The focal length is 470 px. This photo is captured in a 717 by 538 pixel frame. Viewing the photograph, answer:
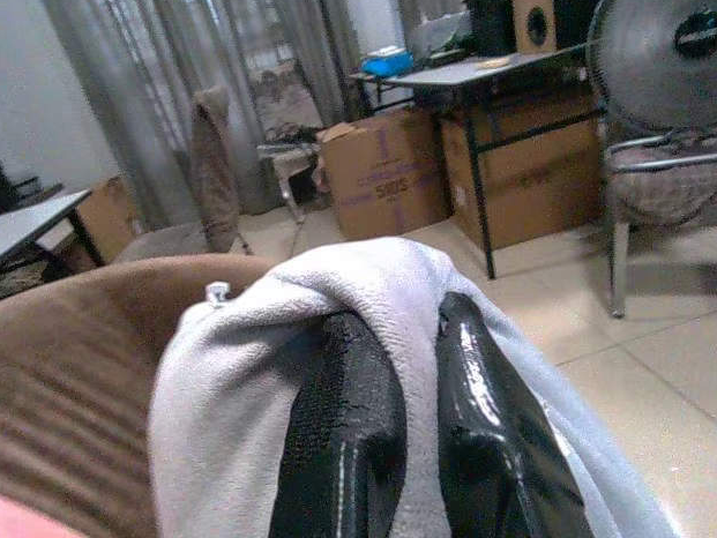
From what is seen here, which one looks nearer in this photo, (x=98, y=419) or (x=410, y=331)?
(x=410, y=331)

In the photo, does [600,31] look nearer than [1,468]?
No

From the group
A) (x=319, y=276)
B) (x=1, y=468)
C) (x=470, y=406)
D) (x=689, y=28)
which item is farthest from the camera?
(x=689, y=28)

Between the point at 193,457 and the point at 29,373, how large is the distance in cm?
64.2

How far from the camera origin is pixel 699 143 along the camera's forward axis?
4.066 feet

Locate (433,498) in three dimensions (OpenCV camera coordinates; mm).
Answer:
(10, 32, 65)

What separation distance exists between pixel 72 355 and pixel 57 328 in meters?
0.045

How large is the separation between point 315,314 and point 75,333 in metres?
0.702

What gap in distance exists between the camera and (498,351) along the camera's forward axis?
7.2cm

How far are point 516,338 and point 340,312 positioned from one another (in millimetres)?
58

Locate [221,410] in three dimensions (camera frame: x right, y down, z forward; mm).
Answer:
(-28, 29, 96)

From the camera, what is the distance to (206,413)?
0.096 meters

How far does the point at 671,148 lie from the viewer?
124.8 centimetres

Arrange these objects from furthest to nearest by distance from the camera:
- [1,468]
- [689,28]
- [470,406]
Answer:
[689,28], [1,468], [470,406]

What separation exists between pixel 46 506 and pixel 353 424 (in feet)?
2.104

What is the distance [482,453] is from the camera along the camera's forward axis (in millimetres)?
58

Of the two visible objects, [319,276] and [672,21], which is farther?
[672,21]

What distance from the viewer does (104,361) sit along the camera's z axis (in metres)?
0.669

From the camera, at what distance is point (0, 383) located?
57.0 centimetres

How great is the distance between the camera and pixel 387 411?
6.3 centimetres

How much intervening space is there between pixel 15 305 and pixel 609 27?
1341mm

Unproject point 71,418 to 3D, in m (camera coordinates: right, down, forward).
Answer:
(-0.368, 0.192, 0.602)

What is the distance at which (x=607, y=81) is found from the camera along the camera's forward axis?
1.190 m
